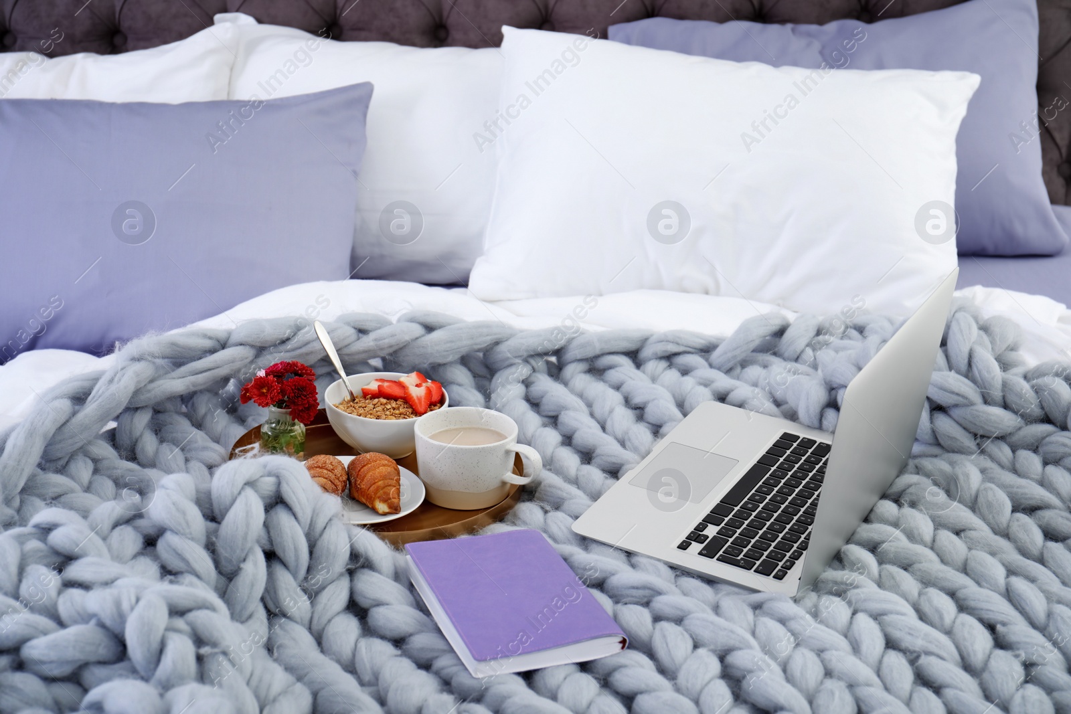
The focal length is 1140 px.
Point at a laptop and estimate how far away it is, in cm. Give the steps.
Pixel: (776, 474)
Edges: (634, 551), (940, 346)
Size in the image = sqrt((940 - 634)^2 + (551 - 346)^2) = 368 px
True size: about 35.5 cm
Depth = focal length * true size / size in the image = 1140 * 35.5 / 368 = 110.0 cm
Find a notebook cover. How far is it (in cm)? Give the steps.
Pixel: (511, 593)
Edges: (406, 548), (624, 638)
Size in the image = sqrt((624 - 406)^2 + (638 - 548)^2) = 236 px
True size: about 20.0 cm
Depth = focal length * true size / size in the image = 1140 * 20.0 / 236 = 96.6 cm
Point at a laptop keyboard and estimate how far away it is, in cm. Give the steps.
Pixel: (766, 510)
Edges: (722, 562), (824, 441)
Size in the image = sqrt((824 - 722)^2 + (562 - 441)^2) = 158 px
True size: about 15.4 cm
Depth = focal length * true size / size in the image = 1140 * 15.4 / 158 = 111.1 cm
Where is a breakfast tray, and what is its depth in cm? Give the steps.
Pixel: (423, 514)
Edges: (250, 430), (487, 524)
Size in the image = sqrt((487 - 250)^2 + (524 - 430)^2) = 255 px
True size: about 24.3 cm
Depth = focal length * true size / size in the image = 1140 * 24.3 / 255 = 108.6 cm
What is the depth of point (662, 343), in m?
1.348
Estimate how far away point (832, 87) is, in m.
1.645
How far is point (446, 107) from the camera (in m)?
1.862
